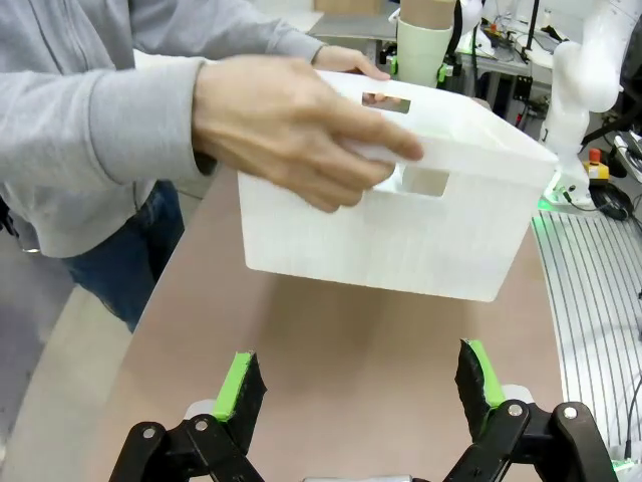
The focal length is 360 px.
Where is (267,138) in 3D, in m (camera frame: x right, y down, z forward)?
(-0.033, -0.065, 0.209)

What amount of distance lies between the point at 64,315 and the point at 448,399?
1.884m

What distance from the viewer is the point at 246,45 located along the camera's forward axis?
1.620 ft

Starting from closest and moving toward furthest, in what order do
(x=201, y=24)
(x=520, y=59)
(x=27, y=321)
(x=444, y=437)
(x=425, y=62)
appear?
(x=444, y=437) < (x=201, y=24) < (x=425, y=62) < (x=27, y=321) < (x=520, y=59)

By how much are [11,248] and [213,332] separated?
2.445m

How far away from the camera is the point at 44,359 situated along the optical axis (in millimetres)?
1368

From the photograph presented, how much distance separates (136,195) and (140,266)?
0.584ft

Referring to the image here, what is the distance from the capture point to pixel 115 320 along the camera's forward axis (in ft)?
5.000

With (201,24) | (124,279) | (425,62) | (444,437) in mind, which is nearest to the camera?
(444,437)

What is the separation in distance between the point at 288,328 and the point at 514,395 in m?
0.396

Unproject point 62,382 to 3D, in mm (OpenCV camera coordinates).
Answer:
(-1206, 626, 1302)

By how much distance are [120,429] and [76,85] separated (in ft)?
1.290

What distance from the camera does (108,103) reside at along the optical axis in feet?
0.674

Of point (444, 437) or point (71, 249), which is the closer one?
point (444, 437)

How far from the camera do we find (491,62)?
164.2 centimetres

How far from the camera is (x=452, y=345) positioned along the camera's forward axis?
1.474ft

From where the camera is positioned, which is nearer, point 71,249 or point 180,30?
point 180,30

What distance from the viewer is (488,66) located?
166.4 cm

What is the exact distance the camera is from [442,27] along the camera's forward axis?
47.2cm

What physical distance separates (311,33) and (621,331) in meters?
1.800

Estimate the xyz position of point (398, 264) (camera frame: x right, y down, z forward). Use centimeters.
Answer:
(6.9, 1.6, 32.6)

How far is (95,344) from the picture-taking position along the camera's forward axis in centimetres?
143.9

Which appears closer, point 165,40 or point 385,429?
point 385,429
